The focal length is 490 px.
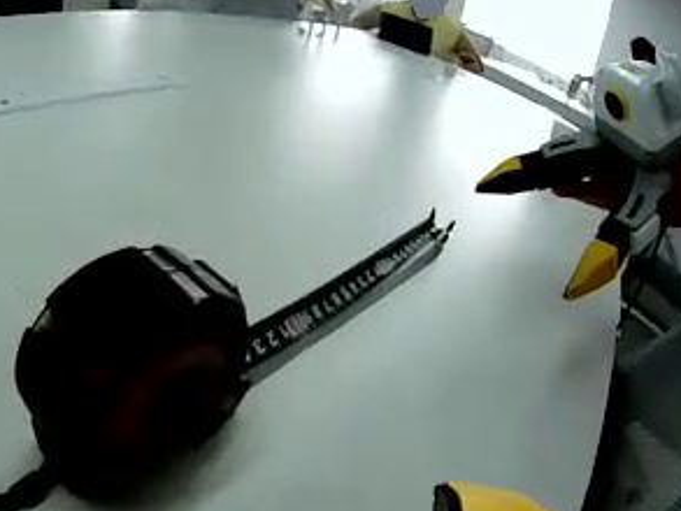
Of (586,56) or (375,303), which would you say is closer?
(375,303)

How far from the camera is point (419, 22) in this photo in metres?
1.975

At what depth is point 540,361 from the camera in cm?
34.0

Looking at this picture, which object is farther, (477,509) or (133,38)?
(133,38)

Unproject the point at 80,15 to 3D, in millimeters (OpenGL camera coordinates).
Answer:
(-583, 593, -956)

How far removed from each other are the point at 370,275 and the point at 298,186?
14.5cm

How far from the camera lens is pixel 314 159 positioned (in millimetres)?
520

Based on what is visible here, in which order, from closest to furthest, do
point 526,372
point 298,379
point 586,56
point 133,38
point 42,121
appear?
point 298,379 → point 526,372 → point 42,121 → point 133,38 → point 586,56

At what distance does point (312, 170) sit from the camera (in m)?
0.490

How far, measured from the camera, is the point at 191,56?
782 millimetres

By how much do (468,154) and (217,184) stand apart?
477 millimetres

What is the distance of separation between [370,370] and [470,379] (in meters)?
0.070

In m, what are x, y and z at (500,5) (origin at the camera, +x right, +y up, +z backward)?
(1.907, 2.613, -4.665)

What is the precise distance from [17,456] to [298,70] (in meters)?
0.863

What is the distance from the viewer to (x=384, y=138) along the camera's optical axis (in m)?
0.672

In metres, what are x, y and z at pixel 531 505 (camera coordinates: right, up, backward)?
(0.048, -0.055, -0.098)

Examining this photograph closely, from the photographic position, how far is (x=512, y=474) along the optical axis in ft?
0.803

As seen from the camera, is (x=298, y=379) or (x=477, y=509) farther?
(x=298, y=379)

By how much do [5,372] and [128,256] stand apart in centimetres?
11.1

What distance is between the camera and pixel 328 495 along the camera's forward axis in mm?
203

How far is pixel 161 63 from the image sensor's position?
2.279ft

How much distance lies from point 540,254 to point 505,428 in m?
0.283

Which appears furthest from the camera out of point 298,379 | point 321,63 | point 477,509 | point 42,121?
point 321,63
